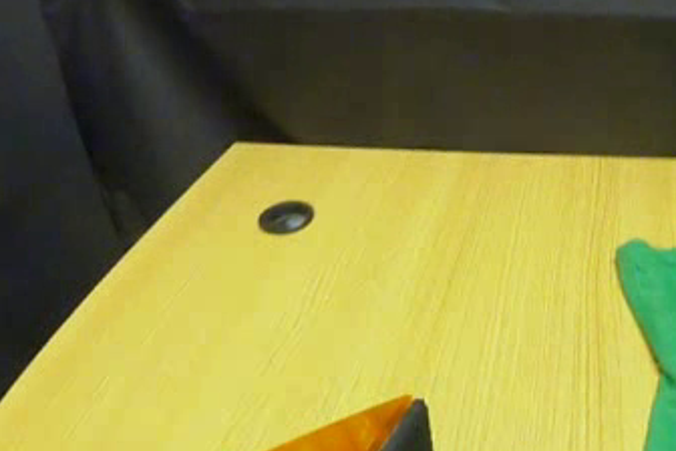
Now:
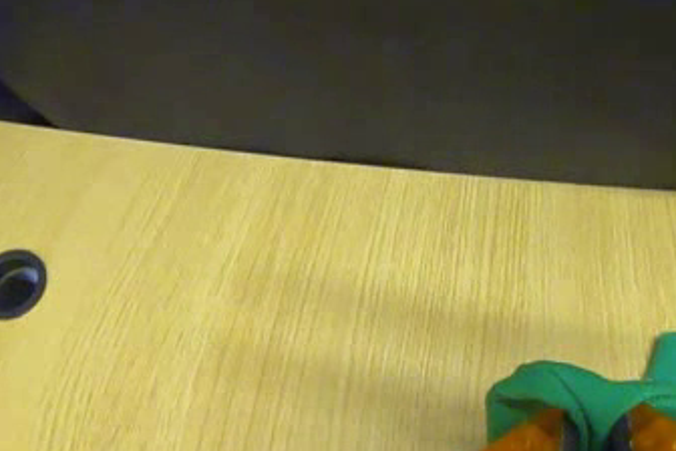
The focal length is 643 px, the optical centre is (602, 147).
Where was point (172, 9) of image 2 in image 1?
[391, 49]
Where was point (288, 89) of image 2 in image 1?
[463, 100]
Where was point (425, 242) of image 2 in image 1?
[551, 197]
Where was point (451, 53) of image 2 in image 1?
[562, 68]
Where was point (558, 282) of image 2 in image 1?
[639, 213]
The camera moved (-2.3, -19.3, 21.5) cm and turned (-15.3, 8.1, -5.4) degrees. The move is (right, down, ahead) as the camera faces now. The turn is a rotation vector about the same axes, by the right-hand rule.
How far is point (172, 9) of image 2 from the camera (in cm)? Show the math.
Match in image 1: (391, 49)
Lens distortion: too large to triangulate
Estimated depth: about 30.1 cm
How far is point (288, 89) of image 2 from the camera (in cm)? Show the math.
Match in image 1: (463, 100)
Lens distortion: too large to triangulate
Estimated depth: about 35.3 cm
